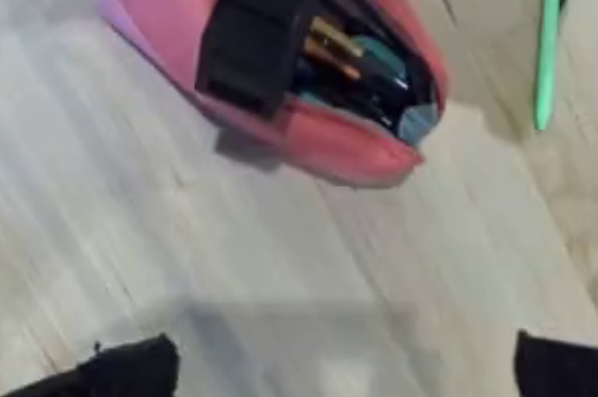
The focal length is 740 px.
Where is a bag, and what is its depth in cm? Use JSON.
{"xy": [313, 122], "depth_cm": 42.9}
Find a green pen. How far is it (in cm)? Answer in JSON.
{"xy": [546, 23], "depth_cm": 49.6}
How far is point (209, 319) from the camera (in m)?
0.48
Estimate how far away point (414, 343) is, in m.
0.51
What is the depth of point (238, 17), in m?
0.31
